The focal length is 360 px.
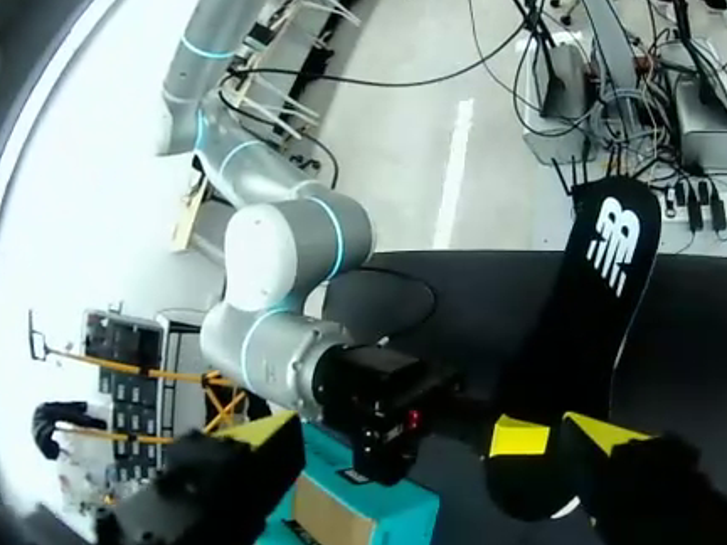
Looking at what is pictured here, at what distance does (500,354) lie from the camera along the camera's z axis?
19.04 inches

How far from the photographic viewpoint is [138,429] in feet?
7.262

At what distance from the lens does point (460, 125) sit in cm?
174.8

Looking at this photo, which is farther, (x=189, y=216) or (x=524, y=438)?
(x=189, y=216)

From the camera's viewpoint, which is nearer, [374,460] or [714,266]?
[374,460]

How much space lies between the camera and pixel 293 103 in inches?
115.62

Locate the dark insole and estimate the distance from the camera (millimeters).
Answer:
(596, 305), 183 millimeters

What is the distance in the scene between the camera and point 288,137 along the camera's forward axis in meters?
3.364

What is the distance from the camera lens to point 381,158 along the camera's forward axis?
7.075 feet

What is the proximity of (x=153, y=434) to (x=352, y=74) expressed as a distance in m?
3.470

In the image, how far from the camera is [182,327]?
8.861 feet

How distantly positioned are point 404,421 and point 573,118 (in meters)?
1.086

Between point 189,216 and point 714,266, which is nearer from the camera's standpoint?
point 714,266

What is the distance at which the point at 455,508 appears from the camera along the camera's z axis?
0.460 metres

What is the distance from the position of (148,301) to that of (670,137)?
11.443 ft

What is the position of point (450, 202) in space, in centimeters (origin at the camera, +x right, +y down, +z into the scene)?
(41.1, -34.2, 165.7)

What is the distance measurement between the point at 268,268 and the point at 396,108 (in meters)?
2.211

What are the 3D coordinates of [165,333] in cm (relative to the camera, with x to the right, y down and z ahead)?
(-152.3, 42.7, 236.8)
